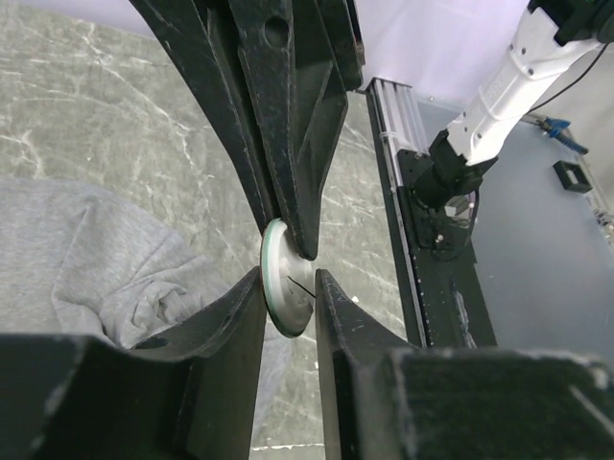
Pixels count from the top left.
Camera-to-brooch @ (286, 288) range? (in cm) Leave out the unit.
12.3
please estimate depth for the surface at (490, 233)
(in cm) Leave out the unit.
66.9
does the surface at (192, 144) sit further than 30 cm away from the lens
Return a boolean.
True
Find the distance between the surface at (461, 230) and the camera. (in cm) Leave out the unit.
62.9
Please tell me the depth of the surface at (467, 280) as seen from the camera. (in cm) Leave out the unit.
59.1
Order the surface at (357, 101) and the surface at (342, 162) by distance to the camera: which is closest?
surface at (342, 162)
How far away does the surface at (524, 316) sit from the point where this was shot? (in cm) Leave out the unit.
60.0
